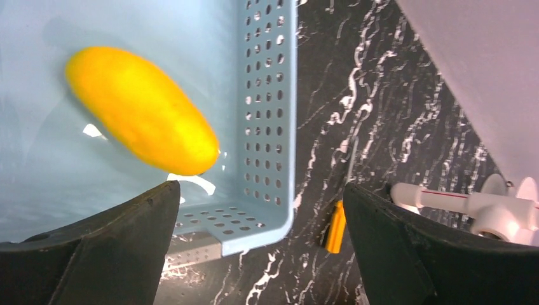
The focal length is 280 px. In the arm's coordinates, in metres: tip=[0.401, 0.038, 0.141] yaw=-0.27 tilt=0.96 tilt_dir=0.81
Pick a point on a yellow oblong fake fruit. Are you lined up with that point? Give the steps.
Yellow oblong fake fruit: pixel (129, 94)
Going straight down, the gripper lands at: (203, 171)
Gap right in the picture: about -0.052 m
Gap up in the picture: about 0.055 m
Picture right, in the arm's axes = (cos(yaw), sin(yaw)) = (cos(-0.27), sin(-0.27)) = (0.964, -0.267)
Picture up, in the arm's axes = (-sin(yaw), cos(yaw)) = (0.267, 0.964)
Move = gap right * picture right + gap up * picture up = -0.052 * (0.964, -0.267) + 0.055 * (0.267, 0.964) = (-0.035, 0.067) m
Target = tip + move = (0.401, 0.038) + (-0.035, 0.067) = (0.366, 0.105) m
Distance to move = sqrt((-0.035)^2 + 0.067^2) = 0.076 m
Lined up (within 0.02 m)? 0.076 >= 0.02, so no
